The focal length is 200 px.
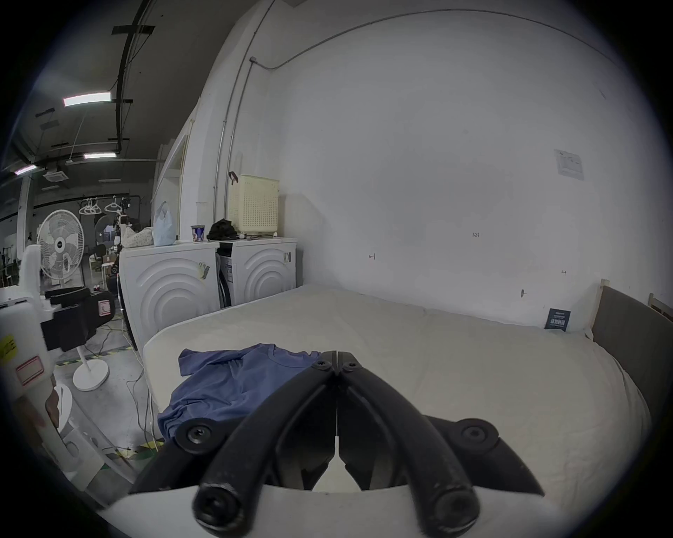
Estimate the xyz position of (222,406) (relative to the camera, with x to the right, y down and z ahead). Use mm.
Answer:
(-258, 311, 332)

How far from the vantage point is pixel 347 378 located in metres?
0.083

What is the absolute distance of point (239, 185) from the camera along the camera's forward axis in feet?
4.311

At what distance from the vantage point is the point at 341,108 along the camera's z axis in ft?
4.128

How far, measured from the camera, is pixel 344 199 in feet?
4.544

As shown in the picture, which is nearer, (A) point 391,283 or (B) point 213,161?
(A) point 391,283

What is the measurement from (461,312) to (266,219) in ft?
5.128

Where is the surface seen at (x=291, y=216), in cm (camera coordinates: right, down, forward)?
(-40.3, -47.0, 171.7)

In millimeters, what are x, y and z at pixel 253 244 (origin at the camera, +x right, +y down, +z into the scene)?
(-530, -158, 1193)

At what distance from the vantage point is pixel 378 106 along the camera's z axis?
43.34 inches

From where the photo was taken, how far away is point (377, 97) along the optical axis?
1.083 meters

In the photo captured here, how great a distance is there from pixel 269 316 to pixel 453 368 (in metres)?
0.785

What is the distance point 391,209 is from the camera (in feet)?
3.936

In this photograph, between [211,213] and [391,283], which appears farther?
[211,213]

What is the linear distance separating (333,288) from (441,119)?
1.355 metres

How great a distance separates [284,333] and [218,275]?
63.2 centimetres

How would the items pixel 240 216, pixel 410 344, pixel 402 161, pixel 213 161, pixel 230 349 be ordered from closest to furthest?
pixel 230 349
pixel 410 344
pixel 402 161
pixel 240 216
pixel 213 161

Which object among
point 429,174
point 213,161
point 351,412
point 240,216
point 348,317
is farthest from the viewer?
point 213,161

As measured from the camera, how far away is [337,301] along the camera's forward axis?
3.702 ft

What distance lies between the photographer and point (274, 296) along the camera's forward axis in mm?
1144

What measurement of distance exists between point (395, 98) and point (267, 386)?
1715mm

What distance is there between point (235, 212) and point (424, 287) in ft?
4.803

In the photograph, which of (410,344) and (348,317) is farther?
(348,317)
